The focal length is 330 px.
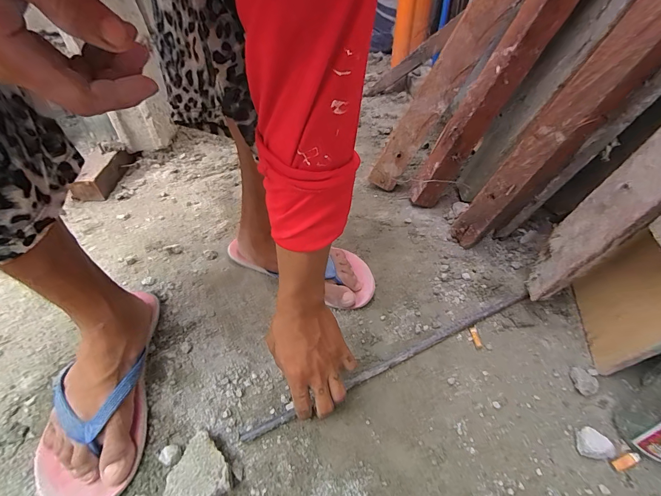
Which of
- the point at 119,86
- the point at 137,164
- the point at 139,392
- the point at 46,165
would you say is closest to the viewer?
the point at 119,86

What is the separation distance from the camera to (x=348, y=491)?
33.8cm

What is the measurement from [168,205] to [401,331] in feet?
1.82

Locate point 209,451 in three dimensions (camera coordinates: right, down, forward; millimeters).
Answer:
(-129, 217, 348)

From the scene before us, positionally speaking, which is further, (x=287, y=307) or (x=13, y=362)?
(x=13, y=362)

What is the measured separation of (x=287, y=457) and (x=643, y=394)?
0.38 metres

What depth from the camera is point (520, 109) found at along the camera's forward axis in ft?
1.85

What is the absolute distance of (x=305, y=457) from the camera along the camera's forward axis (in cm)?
36.1

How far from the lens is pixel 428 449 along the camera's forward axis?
364 mm

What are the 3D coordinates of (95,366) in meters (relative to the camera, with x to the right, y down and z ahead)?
(-0.266, 0.134, 0.369)

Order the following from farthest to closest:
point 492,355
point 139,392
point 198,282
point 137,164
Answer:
point 137,164 > point 198,282 > point 492,355 > point 139,392

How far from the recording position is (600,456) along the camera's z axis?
0.35 metres

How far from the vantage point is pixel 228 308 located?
0.51 metres

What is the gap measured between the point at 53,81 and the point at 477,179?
64.1 cm

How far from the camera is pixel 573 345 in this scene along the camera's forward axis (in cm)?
44.4

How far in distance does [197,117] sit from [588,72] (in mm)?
468

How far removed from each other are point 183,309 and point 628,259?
0.63 m

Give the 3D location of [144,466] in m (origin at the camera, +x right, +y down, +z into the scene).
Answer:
(-0.203, 0.238, 0.357)

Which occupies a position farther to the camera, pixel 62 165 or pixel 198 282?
pixel 198 282

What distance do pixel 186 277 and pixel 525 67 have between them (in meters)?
0.63

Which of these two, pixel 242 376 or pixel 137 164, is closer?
pixel 242 376

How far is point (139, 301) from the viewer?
0.46m

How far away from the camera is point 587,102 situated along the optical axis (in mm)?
385
